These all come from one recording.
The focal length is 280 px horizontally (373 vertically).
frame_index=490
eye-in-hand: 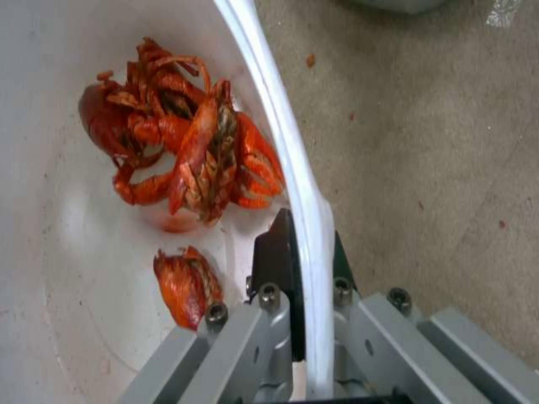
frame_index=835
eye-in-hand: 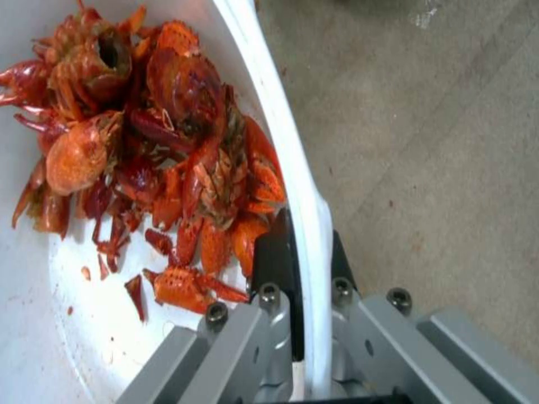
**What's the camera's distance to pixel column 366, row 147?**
around 26.5 in

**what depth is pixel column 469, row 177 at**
around 24.4 in

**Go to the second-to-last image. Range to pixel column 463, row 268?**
around 24.3 in

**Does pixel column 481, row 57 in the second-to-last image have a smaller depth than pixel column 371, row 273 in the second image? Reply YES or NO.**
YES

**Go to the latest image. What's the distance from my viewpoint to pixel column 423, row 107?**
around 24.7 in

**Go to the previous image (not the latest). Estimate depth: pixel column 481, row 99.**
around 22.7 in

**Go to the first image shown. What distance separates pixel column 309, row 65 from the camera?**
around 27.1 in

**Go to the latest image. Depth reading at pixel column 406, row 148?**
around 25.5 in

